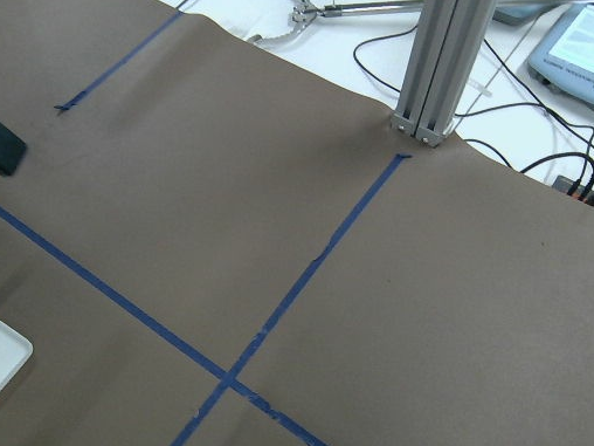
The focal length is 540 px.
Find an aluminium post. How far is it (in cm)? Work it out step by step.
Pixel: (437, 68)
Endpoints: (410, 53), (469, 73)
Span in pixels = √((469 − 410)² + (73 − 53)²) = 62 px
Physical span ≈ 6.4 cm
Distance from the camera = focal length × physical span / span in pixels = 540 × 6.4 / 62 = 55.7 cm
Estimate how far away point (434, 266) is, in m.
0.581
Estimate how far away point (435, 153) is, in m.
0.655
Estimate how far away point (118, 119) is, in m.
0.707
